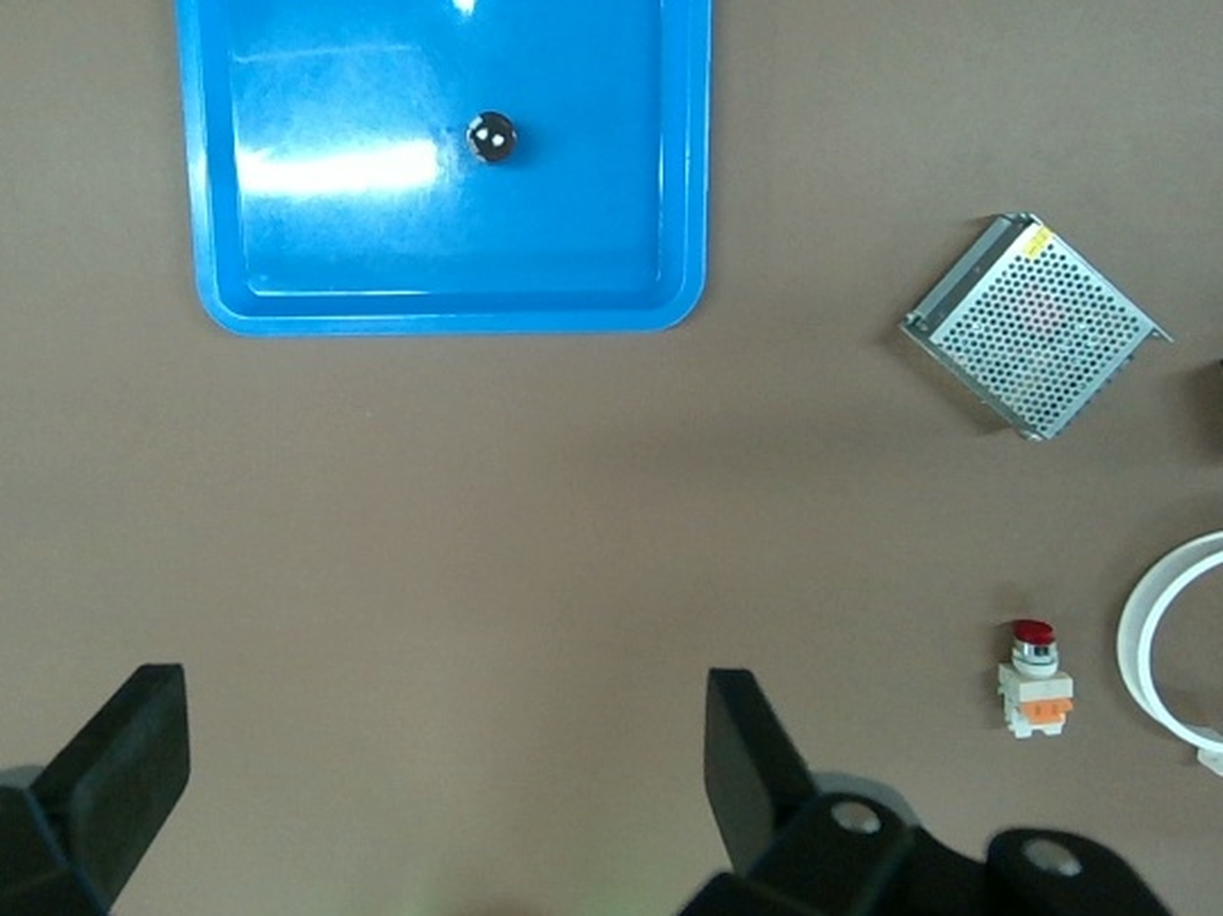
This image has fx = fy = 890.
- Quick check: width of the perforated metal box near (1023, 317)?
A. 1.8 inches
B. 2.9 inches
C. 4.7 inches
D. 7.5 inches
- C. 4.7 inches
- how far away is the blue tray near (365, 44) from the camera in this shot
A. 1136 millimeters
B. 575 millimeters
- B. 575 millimeters
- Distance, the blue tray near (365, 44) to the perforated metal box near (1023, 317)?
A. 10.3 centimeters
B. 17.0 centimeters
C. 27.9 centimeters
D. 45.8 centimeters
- D. 45.8 centimeters
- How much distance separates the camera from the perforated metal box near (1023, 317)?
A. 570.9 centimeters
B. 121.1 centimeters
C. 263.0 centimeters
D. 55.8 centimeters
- D. 55.8 centimeters
